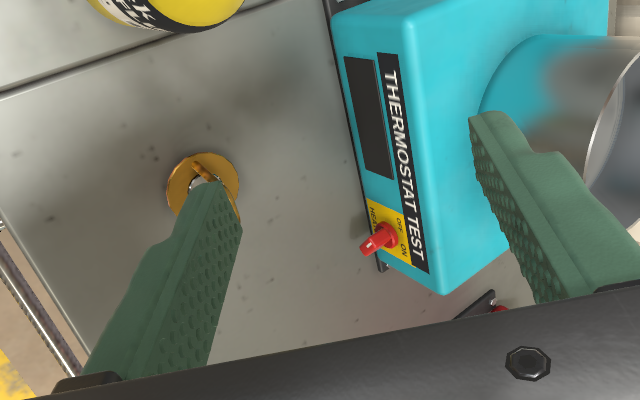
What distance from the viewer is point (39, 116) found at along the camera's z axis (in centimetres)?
30.8

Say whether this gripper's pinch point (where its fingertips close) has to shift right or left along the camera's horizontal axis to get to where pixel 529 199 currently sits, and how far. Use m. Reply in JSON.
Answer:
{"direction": "right", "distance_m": 0.034}

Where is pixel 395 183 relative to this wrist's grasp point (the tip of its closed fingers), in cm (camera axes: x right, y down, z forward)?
(5.4, -0.7, 26.3)

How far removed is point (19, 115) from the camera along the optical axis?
30.2 cm

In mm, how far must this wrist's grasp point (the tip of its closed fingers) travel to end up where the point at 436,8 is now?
229

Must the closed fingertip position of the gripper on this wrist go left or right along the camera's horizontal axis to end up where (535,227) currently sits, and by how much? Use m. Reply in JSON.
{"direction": "right", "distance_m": 0.032}

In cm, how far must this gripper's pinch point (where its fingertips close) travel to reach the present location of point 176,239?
5.3

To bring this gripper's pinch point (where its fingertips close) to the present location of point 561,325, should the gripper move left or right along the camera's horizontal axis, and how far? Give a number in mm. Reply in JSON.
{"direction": "right", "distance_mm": 20}

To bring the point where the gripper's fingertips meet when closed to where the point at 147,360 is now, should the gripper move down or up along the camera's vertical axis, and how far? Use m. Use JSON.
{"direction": "down", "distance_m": 0.037}

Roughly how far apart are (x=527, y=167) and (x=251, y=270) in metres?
0.347

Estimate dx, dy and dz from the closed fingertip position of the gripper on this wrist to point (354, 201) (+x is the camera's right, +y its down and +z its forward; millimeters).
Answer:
(24, 8, 326)

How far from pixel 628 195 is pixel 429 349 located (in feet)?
1.400

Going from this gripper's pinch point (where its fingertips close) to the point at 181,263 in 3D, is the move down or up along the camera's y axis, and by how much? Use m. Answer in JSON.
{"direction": "down", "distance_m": 0.022}

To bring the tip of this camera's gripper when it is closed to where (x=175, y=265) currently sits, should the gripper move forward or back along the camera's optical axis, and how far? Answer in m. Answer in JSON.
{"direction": "back", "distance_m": 0.033}

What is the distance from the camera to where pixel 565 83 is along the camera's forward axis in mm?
337

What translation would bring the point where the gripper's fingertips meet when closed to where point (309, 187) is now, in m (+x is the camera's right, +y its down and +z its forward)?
(-0.017, -0.004, 0.290)

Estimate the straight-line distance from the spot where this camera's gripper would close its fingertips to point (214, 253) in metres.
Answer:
0.045

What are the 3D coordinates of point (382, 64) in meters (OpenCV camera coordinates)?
(0.044, -0.096, 0.359)

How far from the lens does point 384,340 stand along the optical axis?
65 mm

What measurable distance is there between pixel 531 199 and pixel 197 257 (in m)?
0.078
